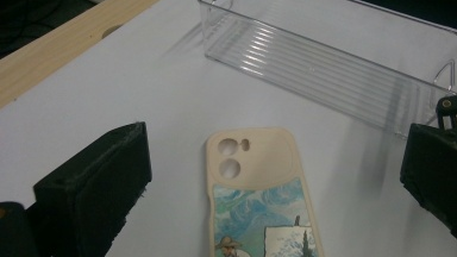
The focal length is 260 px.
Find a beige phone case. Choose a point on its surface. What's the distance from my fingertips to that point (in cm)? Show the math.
Where the fingertips would meet: pixel (274, 131), depth ≈ 11.4 cm
Beige phone case: pixel (263, 225), depth ≈ 19.2 cm
Forward = object depth − fingertip depth = 19.2 − 11.4 = 7.8 cm
Right of the fingertips ≈ -0.1 cm
Down from the fingertips ≈ 7.5 cm
Straight-line distance = √(forward² + right² + down²) = √(7.8² + (-0.1)² + 7.5²) = 10.8 cm
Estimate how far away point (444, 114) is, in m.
0.178
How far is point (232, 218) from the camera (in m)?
0.194
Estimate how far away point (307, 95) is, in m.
0.288
